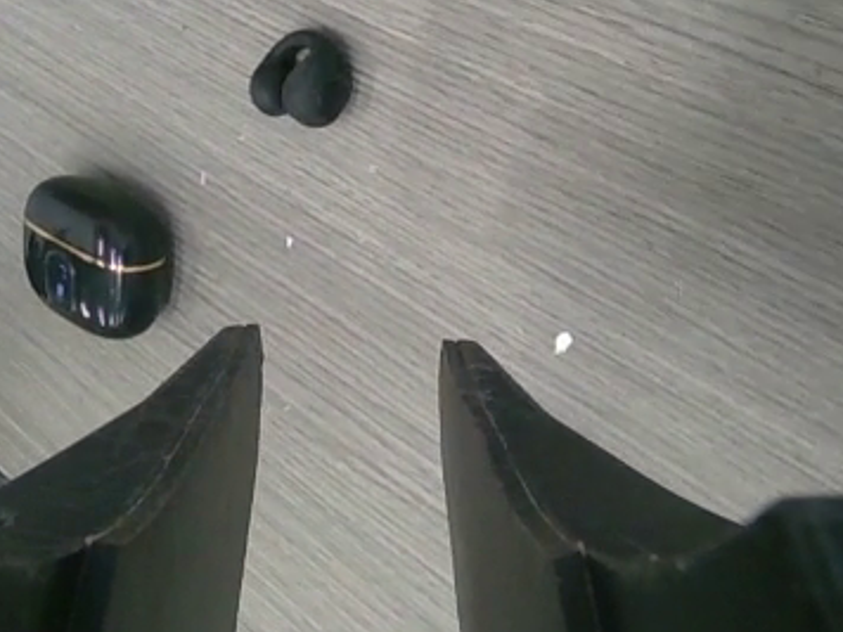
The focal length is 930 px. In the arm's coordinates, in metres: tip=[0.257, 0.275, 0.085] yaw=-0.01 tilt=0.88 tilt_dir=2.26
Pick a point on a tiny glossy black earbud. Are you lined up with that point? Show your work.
Tiny glossy black earbud: pixel (304, 79)
Where the gripper would land if lowered straight down: (547, 273)
Error right in the picture ≈ -0.056 m
Error up in the picture ≈ 0.040 m
Picture right, in the arm's axes = (cos(yaw), sin(yaw)) = (cos(-0.01), sin(-0.01)) = (1.000, -0.010)
Picture up, in the arm's axes = (-sin(yaw), cos(yaw)) = (0.010, 1.000)
Move = error right * picture right + error up * picture up = -0.056 * (1.000, -0.010) + 0.040 * (0.010, 1.000) = (-0.056, 0.041) m
Target = tip + move = (0.257, 0.275) + (-0.056, 0.041) = (0.201, 0.316) m
Length of the move = sqrt((-0.056)^2 + 0.041^2) = 0.069 m
Lined up (within 0.02 m)? 0.069 >= 0.02, so no
